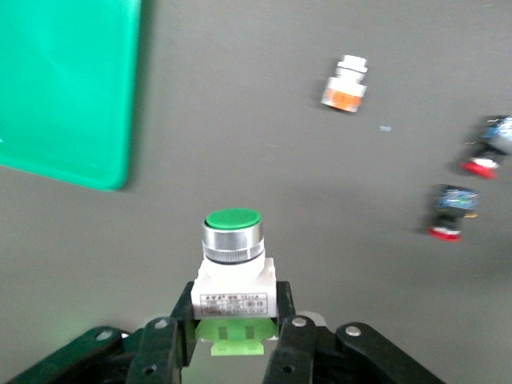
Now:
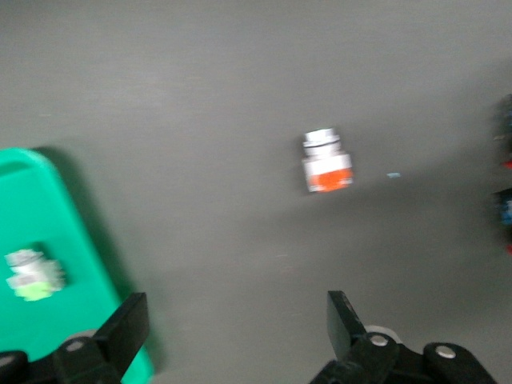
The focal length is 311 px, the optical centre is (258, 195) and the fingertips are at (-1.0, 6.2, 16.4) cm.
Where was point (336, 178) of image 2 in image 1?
[346, 100]
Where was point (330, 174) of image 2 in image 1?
[344, 94]
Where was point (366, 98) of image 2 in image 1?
[401, 56]
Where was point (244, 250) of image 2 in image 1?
[247, 125]
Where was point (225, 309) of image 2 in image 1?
[204, 166]
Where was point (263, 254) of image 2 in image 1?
[258, 137]
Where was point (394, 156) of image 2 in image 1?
[394, 113]
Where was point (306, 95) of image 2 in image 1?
[361, 27]
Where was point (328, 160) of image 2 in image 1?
[348, 84]
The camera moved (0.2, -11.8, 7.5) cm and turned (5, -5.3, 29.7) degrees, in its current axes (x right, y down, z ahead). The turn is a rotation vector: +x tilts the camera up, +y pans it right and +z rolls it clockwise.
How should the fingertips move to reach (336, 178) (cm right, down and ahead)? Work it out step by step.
In image 1: (346, 100)
Lens distortion: small
Corrected for the turn = (346, 100) rotated by (-5, 5.3, -29.7) degrees = (321, 88)
Shift in y = 88 - 178 = -90 px
Pixels from centre = 88 - 195 = -107 px
Depth = (focal length × move down - pixels from centre × move ahead) / shift = (311 × (-11.8) - (-107) × 7.5) / (-90) = (-3669.8 - (-802.5)) / (-90) = -2867.3 / (-90) = 31.9 cm
Right of the camera = (x - centre x) × depth / focal length = (336 - 258) × 31.9 / 311 = 8.0 cm
Down from the camera = (y - centre y) × depth / focal length = (178 - 195) × 31.9 / 311 = -1.7 cm
From the fingertips = (right, down, depth) - fingertips = (8.0, -1.7, 31.9) - (-1.0, 6.2, 16.4) = (9.0, -7.9, 15.5) cm
Between the fingers? no
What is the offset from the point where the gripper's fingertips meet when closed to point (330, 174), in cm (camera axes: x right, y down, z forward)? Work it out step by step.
In image 1: (344, 94)
Lens distortion: small
Corrected for the turn = (344, 94) rotated by (-5, 5.3, -29.7) degrees = (317, 84)
Shift in y = 84 - 174 = -90 px
Pixels from centre = 84 - 195 = -111 px
Depth = (focal length × move down - pixels from centre × move ahead) / shift = (311 × (-11.8) - (-111) × 7.5) / (-90) = (-3669.8 - (-832.5)) / (-90) = -2837.3 / (-90) = 31.5 cm
Right of the camera = (x - centre x) × depth / focal length = (330 - 258) × 31.5 / 311 = 7.3 cm
Down from the camera = (y - centre y) × depth / focal length = (174 - 195) × 31.5 / 311 = -2.1 cm
From the fingertips = (right, down, depth) - fingertips = (7.3, -2.1, 31.5) - (-1.0, 6.2, 16.4) = (8.3, -8.3, 15.1) cm
Between the fingers? no
